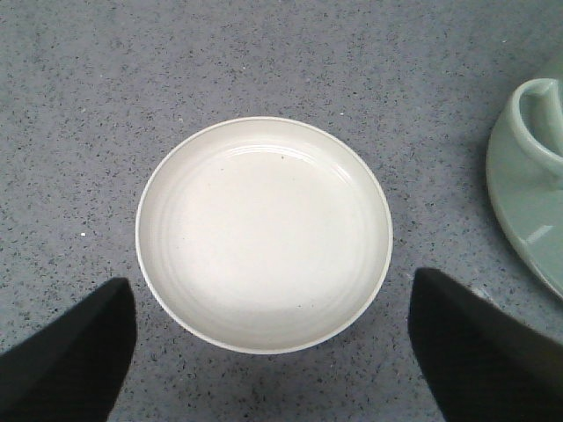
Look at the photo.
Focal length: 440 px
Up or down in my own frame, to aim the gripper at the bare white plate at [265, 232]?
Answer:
Down.
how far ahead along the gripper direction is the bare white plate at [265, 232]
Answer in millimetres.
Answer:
210 mm.
